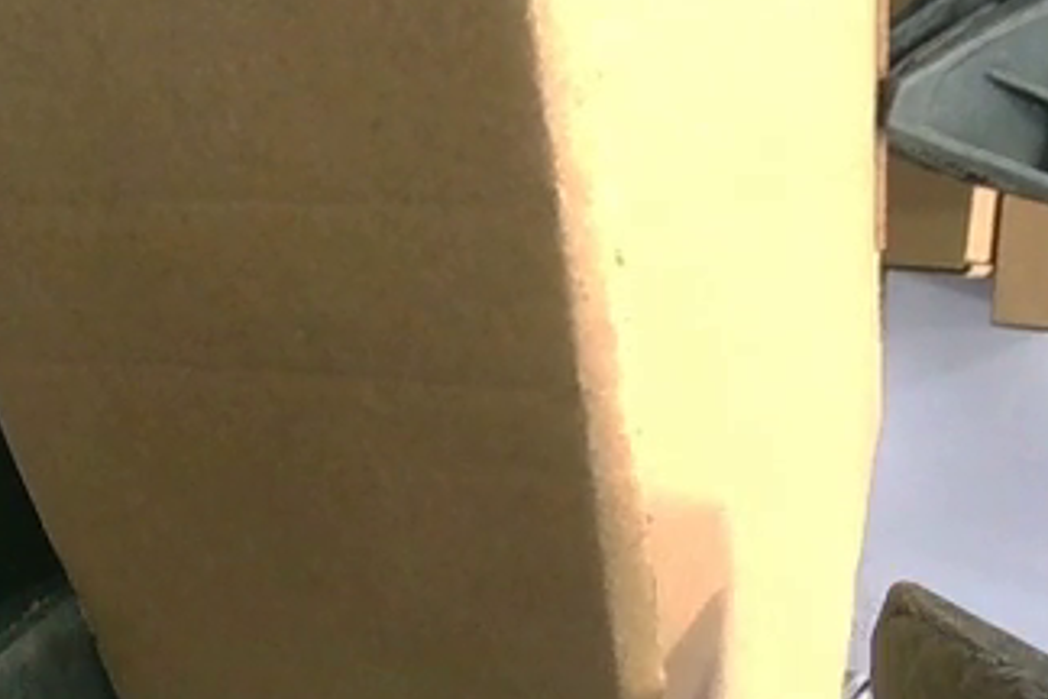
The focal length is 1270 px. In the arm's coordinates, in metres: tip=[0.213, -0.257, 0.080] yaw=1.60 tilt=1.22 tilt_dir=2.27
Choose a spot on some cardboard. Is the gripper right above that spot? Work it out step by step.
Cardboard: at (367, 46)
Going straight down, the gripper lands at: (66, 526)
Error right in the picture ≈ -0.046 m (as if seen from straight overhead; perspective puts the point's pixel right of the landing spot)
Error up in the picture ≈ 0.060 m
Picture right, in the arm's axes = (cos(yaw), sin(yaw)) = (cos(1.60), sin(1.60)) = (-0.029, 1.000)
Picture up, in the arm's axes = (-sin(yaw), cos(yaw)) = (-1.000, -0.029)
Move = error right * picture right + error up * picture up = -0.046 * (-0.029, 1.000) + 0.060 * (-1.000, -0.029) = (-0.059, -0.048) m
New position = tip + move = (0.213, -0.257) + (-0.059, -0.048) = (0.154, -0.305) m
Length of the move = sqrt((-0.059)^2 + (-0.048)^2) = 0.076 m
Lined up (within 0.02 m)? 0.076 >= 0.02, so no
